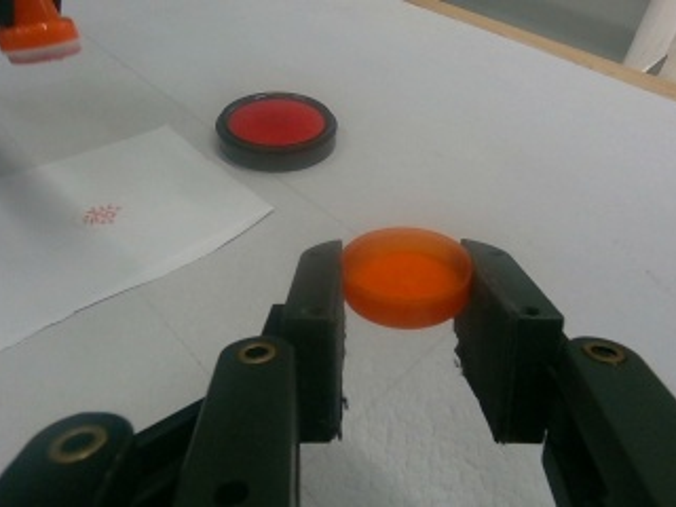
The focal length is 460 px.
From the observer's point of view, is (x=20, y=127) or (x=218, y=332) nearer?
(x=218, y=332)

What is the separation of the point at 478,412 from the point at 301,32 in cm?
35.2

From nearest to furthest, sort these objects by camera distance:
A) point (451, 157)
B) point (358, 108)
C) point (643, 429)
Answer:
1. point (643, 429)
2. point (451, 157)
3. point (358, 108)

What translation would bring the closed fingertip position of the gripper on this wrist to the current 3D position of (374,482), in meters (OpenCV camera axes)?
(-0.003, 0.064, 0.028)

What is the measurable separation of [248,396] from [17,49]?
0.553 ft

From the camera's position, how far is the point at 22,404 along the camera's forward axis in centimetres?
15.5

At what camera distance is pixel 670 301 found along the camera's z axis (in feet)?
0.641

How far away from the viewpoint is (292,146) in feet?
0.812

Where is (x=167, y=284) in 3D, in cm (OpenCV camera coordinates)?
(-7.0, 1.3, 19.4)

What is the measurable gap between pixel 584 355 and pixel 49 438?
72 mm

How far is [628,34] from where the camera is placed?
1346mm

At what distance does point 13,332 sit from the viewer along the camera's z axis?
174mm

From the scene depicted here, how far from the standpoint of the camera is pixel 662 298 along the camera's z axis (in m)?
0.197

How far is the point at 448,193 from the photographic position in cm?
24.4

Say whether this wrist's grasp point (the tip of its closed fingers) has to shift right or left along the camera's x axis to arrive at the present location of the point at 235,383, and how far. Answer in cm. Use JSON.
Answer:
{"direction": "left", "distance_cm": 2.8}

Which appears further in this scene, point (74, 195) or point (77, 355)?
point (74, 195)

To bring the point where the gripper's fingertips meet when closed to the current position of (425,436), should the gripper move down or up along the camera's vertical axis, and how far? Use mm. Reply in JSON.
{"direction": "down", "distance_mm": 54}

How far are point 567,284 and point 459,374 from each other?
74 millimetres

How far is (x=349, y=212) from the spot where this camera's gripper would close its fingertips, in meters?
0.122

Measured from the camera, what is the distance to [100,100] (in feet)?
0.977

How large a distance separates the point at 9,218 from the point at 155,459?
0.203 m

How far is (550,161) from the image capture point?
0.889 ft

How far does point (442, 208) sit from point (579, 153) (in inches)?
4.50

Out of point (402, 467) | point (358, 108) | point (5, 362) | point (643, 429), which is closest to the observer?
point (643, 429)

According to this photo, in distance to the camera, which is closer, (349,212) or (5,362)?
(5,362)

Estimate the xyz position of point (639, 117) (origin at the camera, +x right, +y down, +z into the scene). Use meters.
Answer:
(0.216, -0.098, 0.316)

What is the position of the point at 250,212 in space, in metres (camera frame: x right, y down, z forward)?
(-0.043, -0.020, 0.228)
